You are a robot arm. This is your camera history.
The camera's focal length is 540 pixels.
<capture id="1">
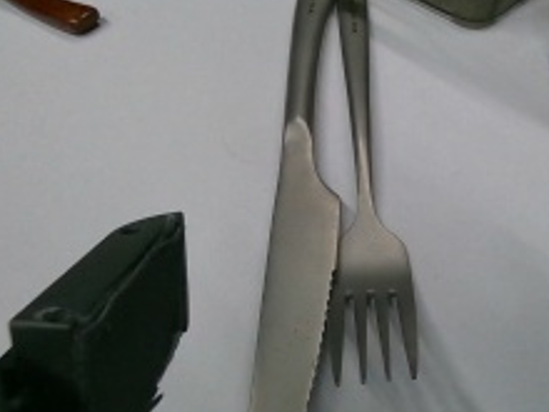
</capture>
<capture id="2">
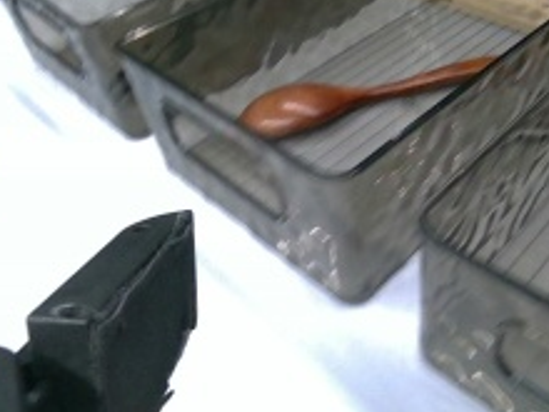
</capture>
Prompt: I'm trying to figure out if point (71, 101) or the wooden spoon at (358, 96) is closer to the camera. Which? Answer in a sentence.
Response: The wooden spoon at (358, 96) is in front.

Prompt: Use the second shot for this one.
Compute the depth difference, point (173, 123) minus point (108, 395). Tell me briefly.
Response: About 20.3cm further away.

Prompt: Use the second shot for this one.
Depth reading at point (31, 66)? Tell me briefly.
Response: About 43.1cm from the camera.

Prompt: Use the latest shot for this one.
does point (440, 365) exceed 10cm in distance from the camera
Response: yes

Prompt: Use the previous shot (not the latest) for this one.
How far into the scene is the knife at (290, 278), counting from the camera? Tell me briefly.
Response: Estimated at 14.8cm.

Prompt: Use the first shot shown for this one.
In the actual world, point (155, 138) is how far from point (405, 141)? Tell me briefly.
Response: About 9.0cm apart.

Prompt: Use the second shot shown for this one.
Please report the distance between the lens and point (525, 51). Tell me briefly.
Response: Estimated at 21.6cm.

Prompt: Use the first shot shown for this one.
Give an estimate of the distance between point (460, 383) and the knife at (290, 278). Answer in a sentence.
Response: They're about 5.1cm apart.

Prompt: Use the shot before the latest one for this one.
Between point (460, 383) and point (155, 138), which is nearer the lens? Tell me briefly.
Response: Going with point (460, 383).

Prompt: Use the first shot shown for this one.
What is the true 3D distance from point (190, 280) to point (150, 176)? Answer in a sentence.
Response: They're about 4.7cm apart.

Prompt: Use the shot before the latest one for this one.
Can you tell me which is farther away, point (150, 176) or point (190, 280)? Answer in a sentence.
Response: Point (150, 176) is the farther one.

